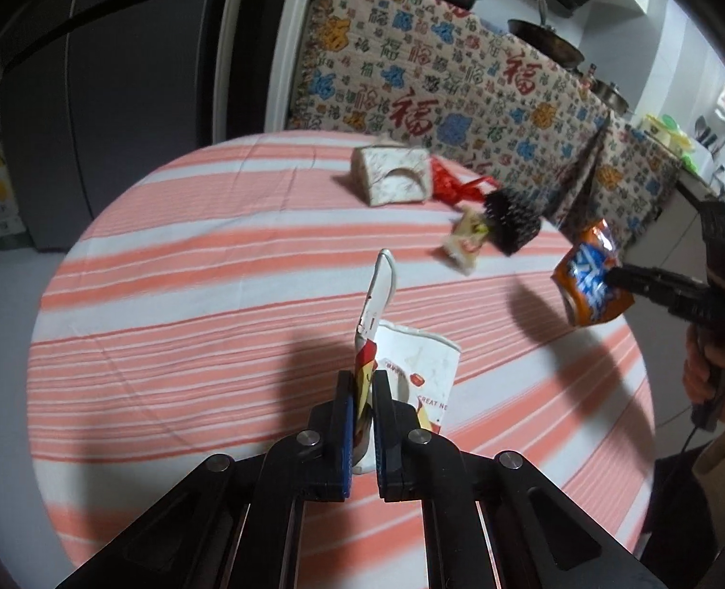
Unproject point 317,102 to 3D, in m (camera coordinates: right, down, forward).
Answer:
(-0.108, -0.462, 0.595)

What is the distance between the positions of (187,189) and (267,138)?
169 millimetres

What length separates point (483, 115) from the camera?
0.644 metres

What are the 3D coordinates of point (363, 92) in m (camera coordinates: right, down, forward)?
(0.004, -0.488, 0.590)

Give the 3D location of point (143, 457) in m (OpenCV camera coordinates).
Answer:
(-0.114, 0.084, 0.103)

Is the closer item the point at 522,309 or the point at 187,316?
the point at 187,316

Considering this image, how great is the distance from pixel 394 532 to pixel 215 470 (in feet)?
0.358

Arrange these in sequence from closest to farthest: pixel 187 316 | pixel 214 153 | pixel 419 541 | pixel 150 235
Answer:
pixel 419 541 → pixel 187 316 → pixel 150 235 → pixel 214 153

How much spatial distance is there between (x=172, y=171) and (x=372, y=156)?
0.234m

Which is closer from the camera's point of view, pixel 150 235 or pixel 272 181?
pixel 150 235

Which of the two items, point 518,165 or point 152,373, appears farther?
point 518,165

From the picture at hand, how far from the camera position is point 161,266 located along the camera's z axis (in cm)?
18.5

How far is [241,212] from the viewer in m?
0.247

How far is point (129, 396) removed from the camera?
12.1 centimetres

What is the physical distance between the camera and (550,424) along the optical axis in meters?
0.175

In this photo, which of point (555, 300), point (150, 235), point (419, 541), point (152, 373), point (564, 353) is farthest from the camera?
point (555, 300)

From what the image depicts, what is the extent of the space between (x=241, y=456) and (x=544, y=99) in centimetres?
99.2

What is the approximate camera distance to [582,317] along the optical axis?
0.628 feet

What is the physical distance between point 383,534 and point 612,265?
25.8 centimetres

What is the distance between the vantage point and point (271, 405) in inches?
5.75

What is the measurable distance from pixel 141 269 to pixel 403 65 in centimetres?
68.8

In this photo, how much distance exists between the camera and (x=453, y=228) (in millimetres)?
318

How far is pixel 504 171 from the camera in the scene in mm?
800
